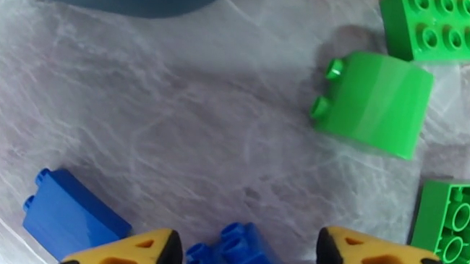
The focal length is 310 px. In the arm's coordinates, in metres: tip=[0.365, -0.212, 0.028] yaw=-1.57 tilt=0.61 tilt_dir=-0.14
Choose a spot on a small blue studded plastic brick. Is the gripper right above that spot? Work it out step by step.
Small blue studded plastic brick: at (234, 262)
Going straight down, the gripper lands at: (258, 240)
Offset right in the image ~ -0.008 m
Offset up in the image ~ -0.004 m
Image right, in the arm's axes = (cos(yaw), sin(yaw)) = (cos(-1.57), sin(-1.57)) = (0.001, -1.000)
Image up, in the arm's axes = (-sin(yaw), cos(yaw)) = (1.000, 0.001)
Move = offset right * image right + offset up * image up = -0.008 * (0.001, -1.000) + (-0.004) * (1.000, 0.001) = (-0.004, 0.008) m
Goal = tip + move = (0.365, -0.212) + (-0.004, 0.008) = (0.361, -0.204) m
Distance to move = sqrt((-0.004)**2 + 0.008**2) = 0.009 m
Lined up (within 0.02 m)? 0.009 < 0.02, so yes
